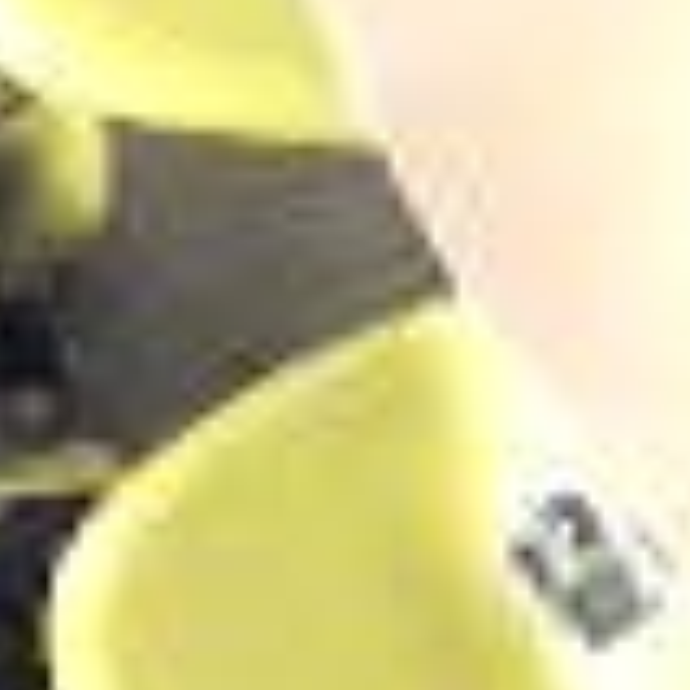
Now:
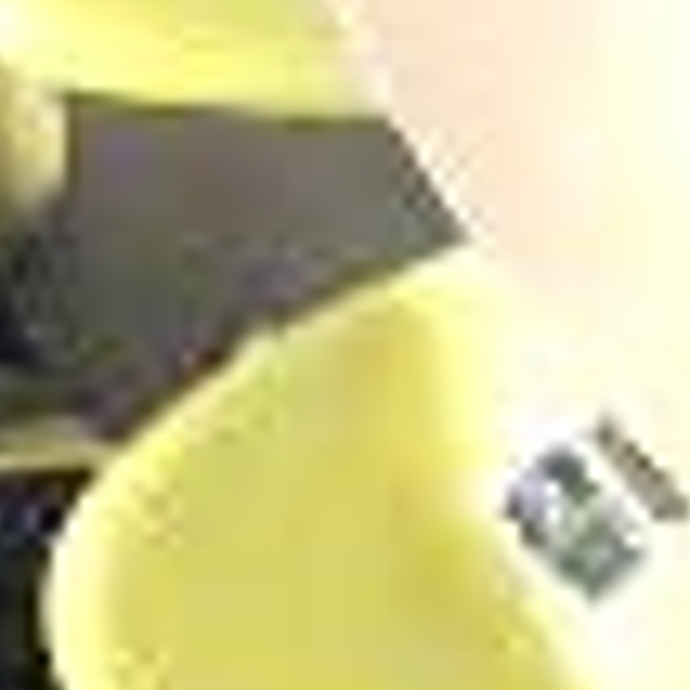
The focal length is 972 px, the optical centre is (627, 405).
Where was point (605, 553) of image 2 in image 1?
[614, 602]
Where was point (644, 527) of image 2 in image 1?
[654, 578]
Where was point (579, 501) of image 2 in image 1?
[588, 546]
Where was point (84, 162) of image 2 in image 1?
[127, 191]
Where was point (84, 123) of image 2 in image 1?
[125, 151]
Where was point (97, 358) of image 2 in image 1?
[131, 385]
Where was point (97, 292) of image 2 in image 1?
[136, 321]
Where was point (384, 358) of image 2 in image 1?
[397, 394]
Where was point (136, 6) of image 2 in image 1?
[151, 20]
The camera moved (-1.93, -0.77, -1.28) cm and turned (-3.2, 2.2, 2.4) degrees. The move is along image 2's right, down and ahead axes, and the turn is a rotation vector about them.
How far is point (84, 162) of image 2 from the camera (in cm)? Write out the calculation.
Match in image 1: (127, 191)
Lens distortion: too large to triangulate
Estimated depth: about 247.4 cm
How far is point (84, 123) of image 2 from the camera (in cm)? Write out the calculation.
Match in image 1: (125, 151)
Lens distortion: too large to triangulate
Estimated depth: about 240.7 cm
